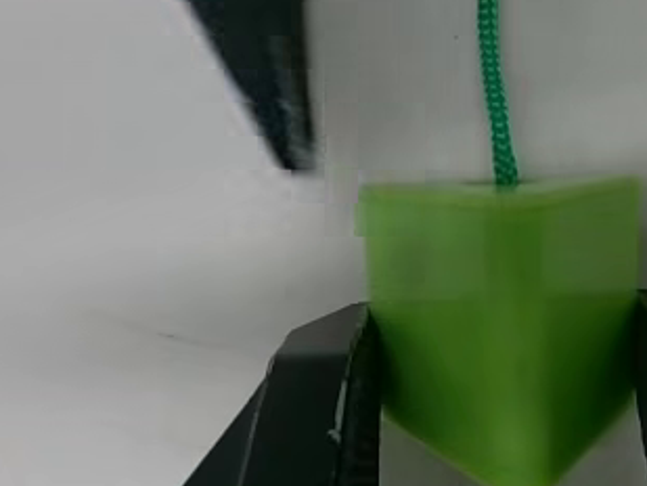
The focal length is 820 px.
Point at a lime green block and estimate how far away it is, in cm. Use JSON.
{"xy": [499, 327], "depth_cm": 8.1}
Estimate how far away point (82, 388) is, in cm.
10.2
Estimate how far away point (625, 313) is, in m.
0.09
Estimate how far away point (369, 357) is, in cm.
8.6
